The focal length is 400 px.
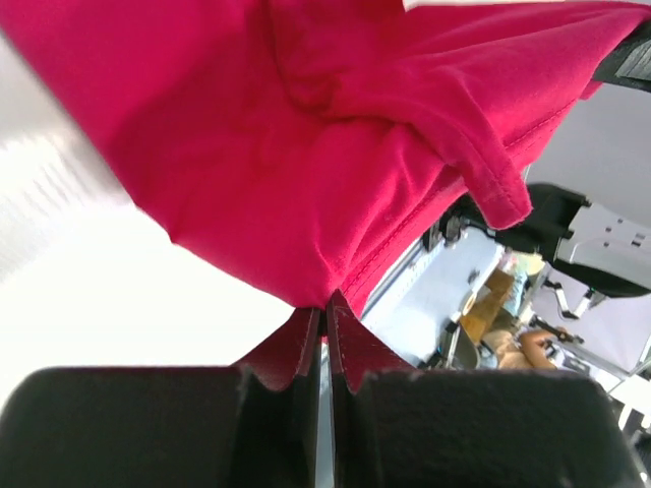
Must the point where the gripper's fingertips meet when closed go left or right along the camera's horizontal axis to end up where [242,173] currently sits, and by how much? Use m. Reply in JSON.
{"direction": "left", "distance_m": 0.035}

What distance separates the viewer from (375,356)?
8.3 centimetres

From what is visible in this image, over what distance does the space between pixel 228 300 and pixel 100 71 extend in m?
0.169

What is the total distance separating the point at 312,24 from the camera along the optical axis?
7.74 inches

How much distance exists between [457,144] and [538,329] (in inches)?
126.41

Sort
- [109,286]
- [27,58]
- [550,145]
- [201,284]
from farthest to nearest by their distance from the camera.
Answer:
1. [550,145]
2. [201,284]
3. [109,286]
4. [27,58]

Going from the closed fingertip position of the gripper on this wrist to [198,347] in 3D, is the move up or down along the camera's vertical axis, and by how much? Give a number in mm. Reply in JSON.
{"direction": "down", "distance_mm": 44}

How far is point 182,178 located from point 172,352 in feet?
0.422

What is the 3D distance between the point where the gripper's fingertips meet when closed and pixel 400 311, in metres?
0.468

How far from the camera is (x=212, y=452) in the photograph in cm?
3.0

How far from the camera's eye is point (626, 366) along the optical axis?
329.4 centimetres

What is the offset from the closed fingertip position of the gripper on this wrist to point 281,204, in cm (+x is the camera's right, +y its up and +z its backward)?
(-1.3, 4.0, -1.1)

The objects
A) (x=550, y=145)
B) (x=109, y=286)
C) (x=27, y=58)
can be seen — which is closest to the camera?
(x=27, y=58)

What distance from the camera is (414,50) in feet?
0.601

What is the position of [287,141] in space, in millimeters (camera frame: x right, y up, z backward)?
(-15, 60, -197)

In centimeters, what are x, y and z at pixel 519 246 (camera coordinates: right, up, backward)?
(25.5, 1.9, -49.2)

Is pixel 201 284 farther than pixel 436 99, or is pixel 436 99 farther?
pixel 201 284

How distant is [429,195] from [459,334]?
34.95 inches

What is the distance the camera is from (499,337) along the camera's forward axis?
2.694 m

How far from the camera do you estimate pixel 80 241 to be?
7.16 inches

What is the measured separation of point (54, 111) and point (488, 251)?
877mm

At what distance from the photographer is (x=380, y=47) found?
196 mm

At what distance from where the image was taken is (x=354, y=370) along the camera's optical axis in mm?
74

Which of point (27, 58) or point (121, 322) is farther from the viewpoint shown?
point (121, 322)

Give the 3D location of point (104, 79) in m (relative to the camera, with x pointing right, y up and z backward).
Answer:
(-0.082, 0.071, -0.151)

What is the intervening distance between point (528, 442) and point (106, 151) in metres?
0.182

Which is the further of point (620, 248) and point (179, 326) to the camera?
point (620, 248)
